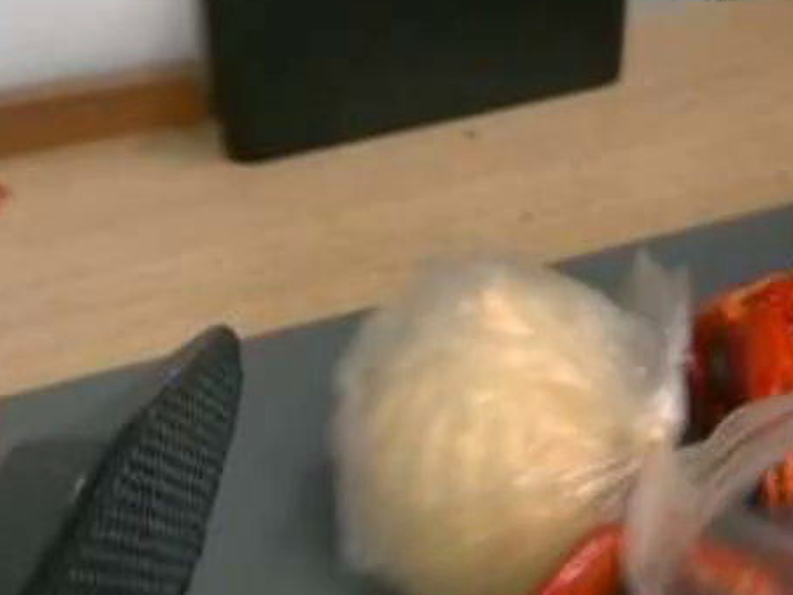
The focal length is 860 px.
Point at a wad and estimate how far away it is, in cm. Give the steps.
Location: (481, 453)
Edges: (330, 437), (678, 437)
Size in the image = 678 - 330 = 348 px
Physical size ≈ 9.4 cm
Depth = focal length · physical size / size in the image = 860 · 9.4 / 348 = 23.2 cm
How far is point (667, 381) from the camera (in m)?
0.23
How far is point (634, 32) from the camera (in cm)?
57.3
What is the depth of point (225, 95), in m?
0.43
